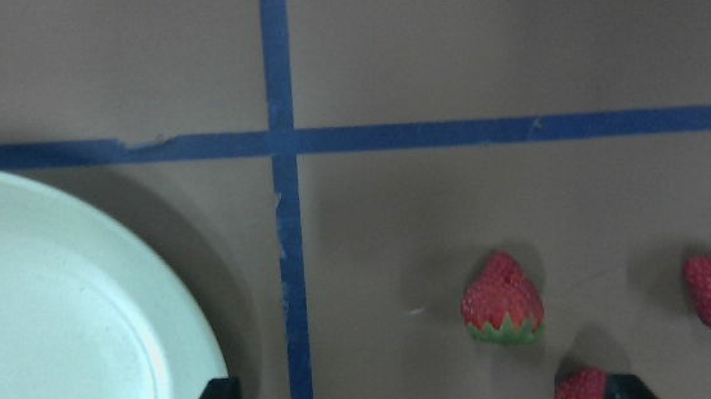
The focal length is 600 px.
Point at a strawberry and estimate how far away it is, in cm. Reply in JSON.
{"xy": [502, 308], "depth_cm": 22.5}
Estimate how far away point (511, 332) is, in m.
0.225
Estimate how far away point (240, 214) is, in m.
0.240
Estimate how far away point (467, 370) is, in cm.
26.2
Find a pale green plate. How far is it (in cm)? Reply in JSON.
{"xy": [89, 354], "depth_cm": 24.6}
